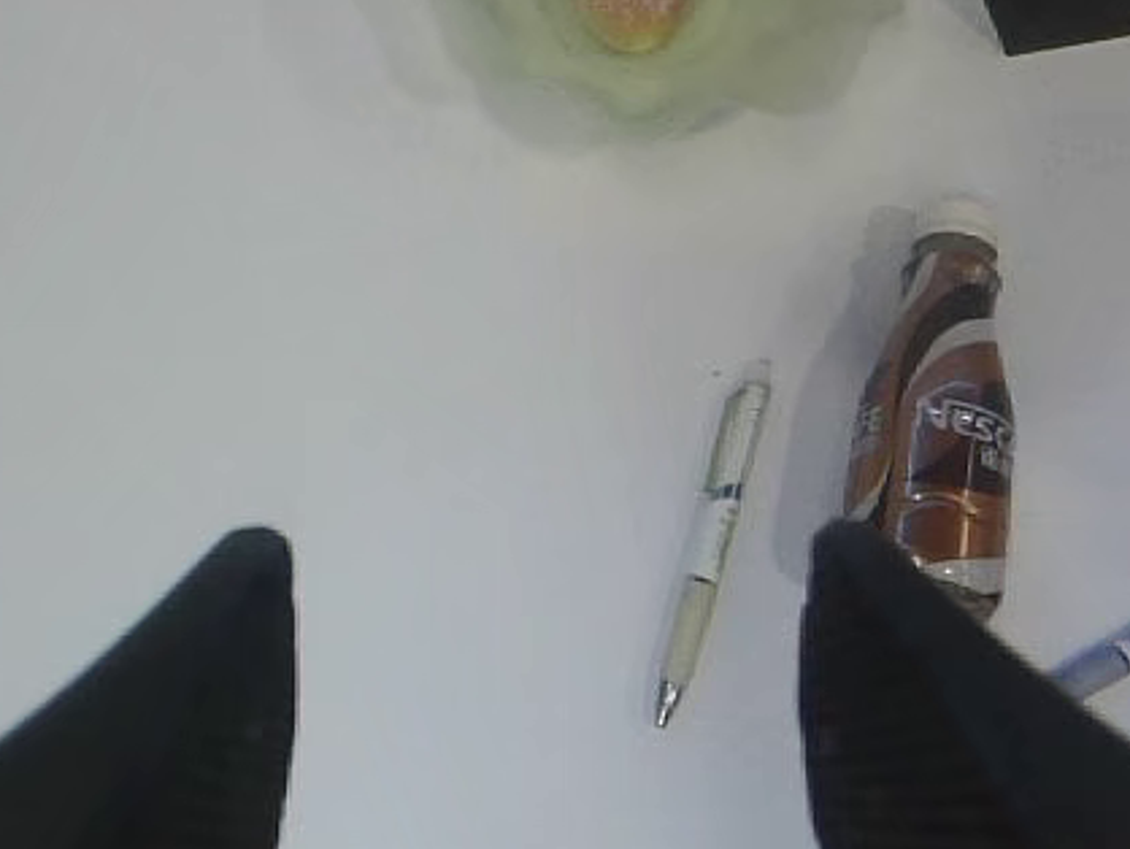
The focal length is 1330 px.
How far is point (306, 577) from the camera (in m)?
0.510
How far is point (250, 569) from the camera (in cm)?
10.7
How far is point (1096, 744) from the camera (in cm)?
8.2
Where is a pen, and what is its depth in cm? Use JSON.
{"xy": [742, 423], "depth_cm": 52.7}
